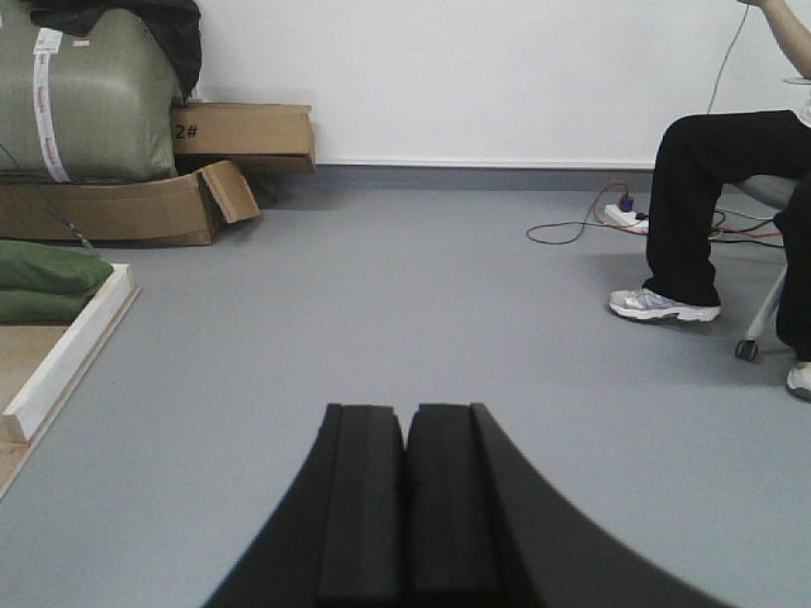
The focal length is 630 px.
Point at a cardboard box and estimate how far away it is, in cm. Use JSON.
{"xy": [260, 136], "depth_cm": 230.6}
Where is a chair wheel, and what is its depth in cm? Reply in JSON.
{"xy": [748, 347], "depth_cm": 168.9}
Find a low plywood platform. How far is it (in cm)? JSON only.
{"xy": [46, 360], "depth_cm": 147.7}
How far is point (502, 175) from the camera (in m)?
2.705
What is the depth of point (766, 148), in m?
1.618
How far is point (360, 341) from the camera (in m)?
1.738
